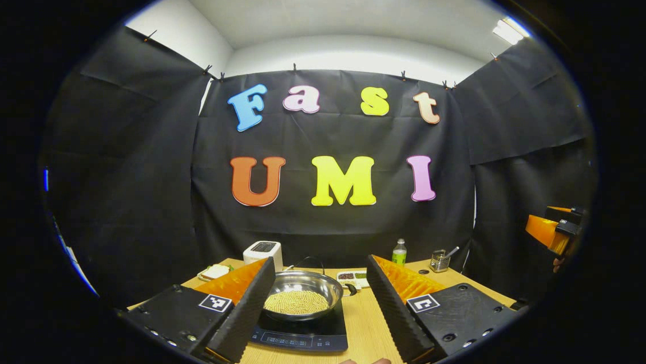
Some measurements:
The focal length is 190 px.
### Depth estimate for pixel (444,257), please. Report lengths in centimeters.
61

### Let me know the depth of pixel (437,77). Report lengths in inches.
41

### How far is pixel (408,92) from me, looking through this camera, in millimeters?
1027

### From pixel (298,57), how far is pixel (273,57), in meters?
0.26

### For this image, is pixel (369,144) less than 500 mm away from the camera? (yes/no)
no

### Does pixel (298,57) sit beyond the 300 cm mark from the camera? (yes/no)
no

